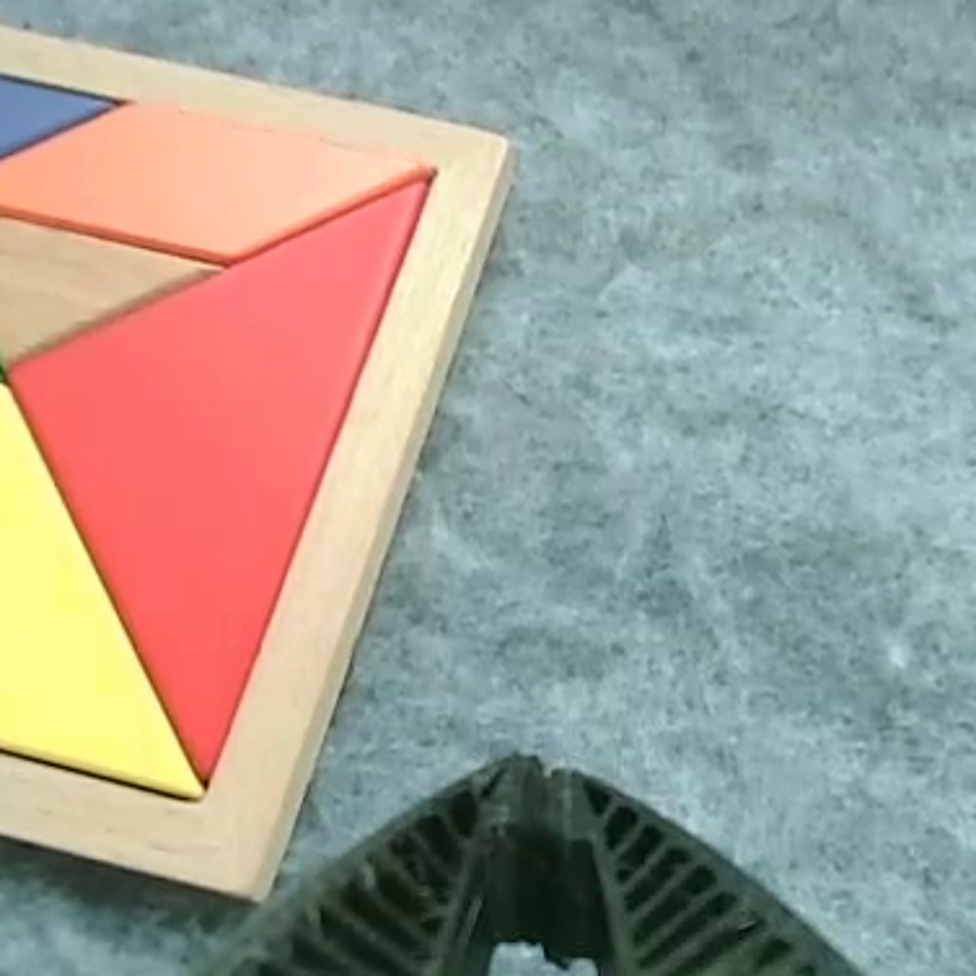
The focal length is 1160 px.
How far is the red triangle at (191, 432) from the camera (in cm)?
16.8
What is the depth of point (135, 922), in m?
0.15
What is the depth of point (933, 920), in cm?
15.2
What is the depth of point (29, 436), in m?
0.16
